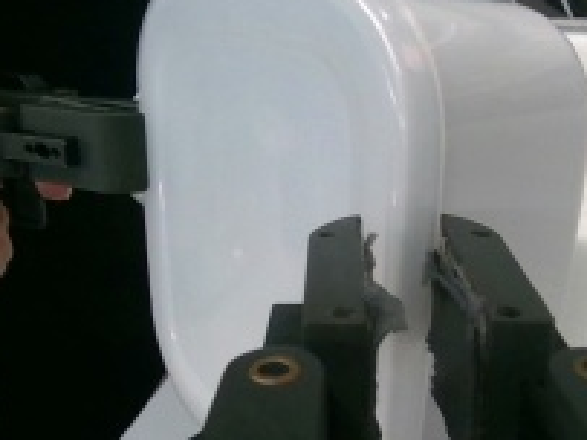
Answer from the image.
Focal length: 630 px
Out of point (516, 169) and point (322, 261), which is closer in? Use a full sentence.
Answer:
Of point (516, 169) and point (322, 261), the lower depth value goes to point (322, 261).
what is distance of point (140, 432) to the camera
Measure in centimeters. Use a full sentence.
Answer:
Point (140, 432) has a depth from the camera of 58.9cm.
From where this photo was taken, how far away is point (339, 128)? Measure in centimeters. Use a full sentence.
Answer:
From the viewpoint of this photo, point (339, 128) is 12.7cm away.
